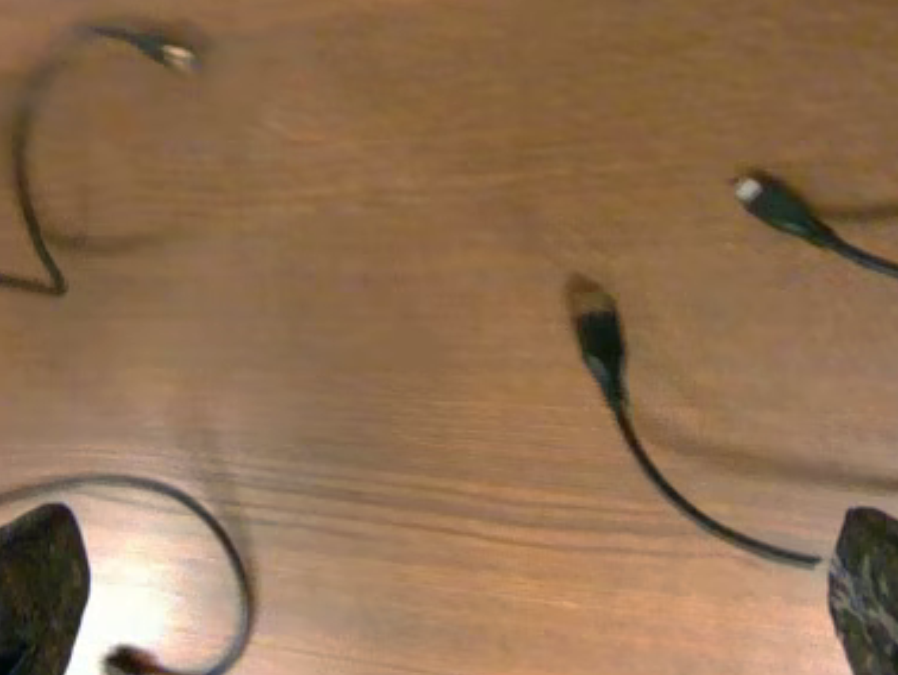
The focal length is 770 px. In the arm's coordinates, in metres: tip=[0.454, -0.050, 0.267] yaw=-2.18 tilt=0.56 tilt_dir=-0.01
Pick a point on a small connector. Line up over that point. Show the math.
Small connector: at (761, 191)
Where the gripper would land: (663, 354)
Gap right in the image ≈ 0.043 m
Gap up in the image ≈ 0.073 m
Image right, in the arm's axes = (cos(yaw), sin(yaw)) = (cos(-2.18), sin(-2.18)) = (-0.572, -0.820)
Image up, in the arm's axes = (-sin(yaw), cos(yaw)) = (0.820, -0.572)
Move = gap right * image right + gap up * image up = 0.043 * (-0.572, -0.820) + 0.073 * (0.820, -0.572) = (0.035, -0.077) m
Target = tip + move = (0.454, -0.050) + (0.035, -0.077) = (0.489, -0.127) m
Length of the move = sqrt(0.035^2 + (-0.077)^2) = 0.085 m
Already lined up (within 0.02 m)? 0.085 >= 0.02, so no
